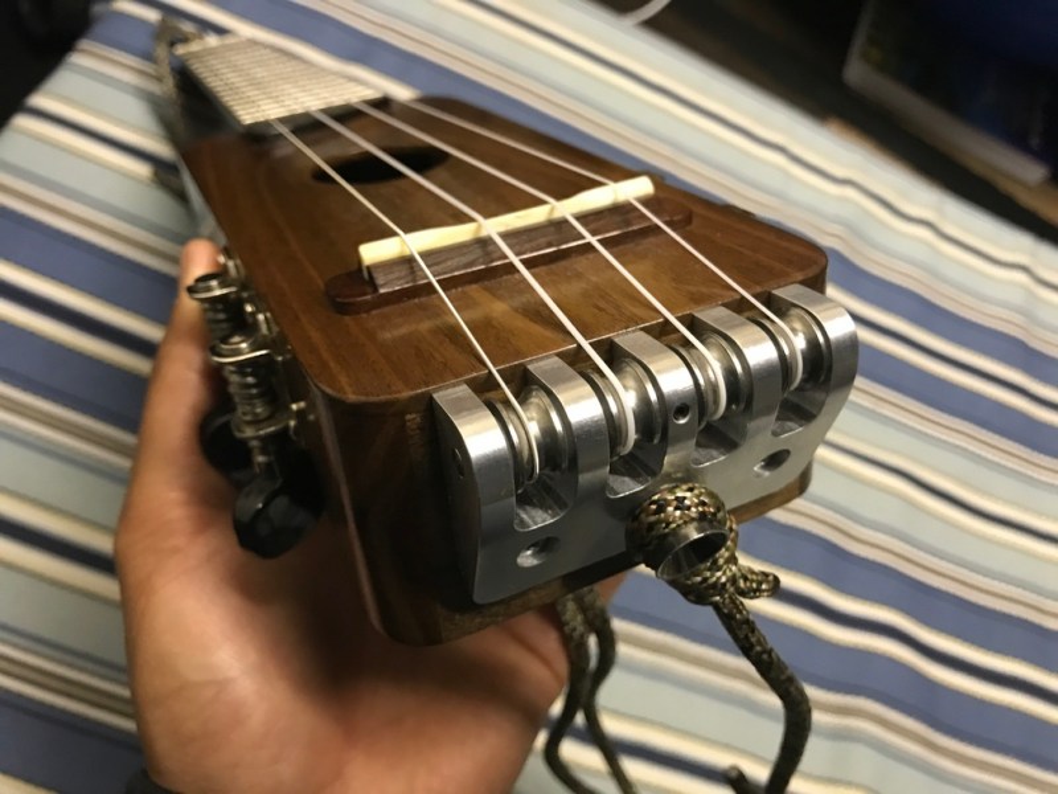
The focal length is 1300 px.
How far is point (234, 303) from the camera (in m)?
0.236
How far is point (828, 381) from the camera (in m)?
0.203
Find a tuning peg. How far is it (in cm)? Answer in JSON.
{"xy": [278, 508], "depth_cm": 22.1}
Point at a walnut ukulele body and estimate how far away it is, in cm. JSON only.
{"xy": [419, 338], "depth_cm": 20.2}
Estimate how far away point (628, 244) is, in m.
0.228
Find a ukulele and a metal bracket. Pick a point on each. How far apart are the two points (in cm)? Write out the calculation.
Ukulele: pixel (480, 335), depth: about 20.2 cm
Metal bracket: pixel (660, 451), depth: about 19.4 cm
Gap in the image plane: about 3.2 cm
Depth gap = 20.2 - 19.4 = 0.8 cm
Straight-line distance = sqrt(gap in the image plane^2 + depth gap^2) = sqrt(3.2^2 + 0.8^2) = 3.3 cm
